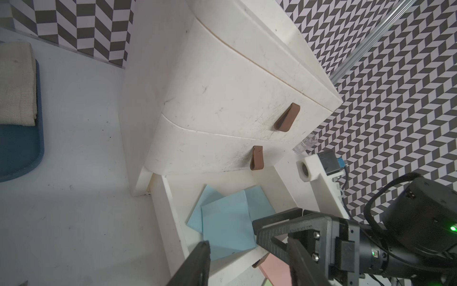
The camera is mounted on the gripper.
<question>Distance from the jaw tips to the light blue note at pixel column 210, row 195 along the approach axis?
A. 8.2 centimetres
B. 17.7 centimetres
C. 82.5 centimetres
D. 38.2 centimetres</question>
<answer>B. 17.7 centimetres</answer>
<question>What's the distance from my viewpoint to the drawer at pixel column 226, row 97?
A. 20.9 centimetres
B. 14.4 centimetres
C. 9.9 centimetres
D. 30.4 centimetres</question>
<answer>B. 14.4 centimetres</answer>
<question>left/right distance from the fingertips to the drawer at pixel column 226, row 97</question>
<answer>left by 1.4 centimetres</answer>
<question>From the jaws, how far left or right is the light blue note at pixel column 210, row 195?
A. right by 6.1 centimetres
B. left by 6.1 centimetres</question>
<answer>B. left by 6.1 centimetres</answer>
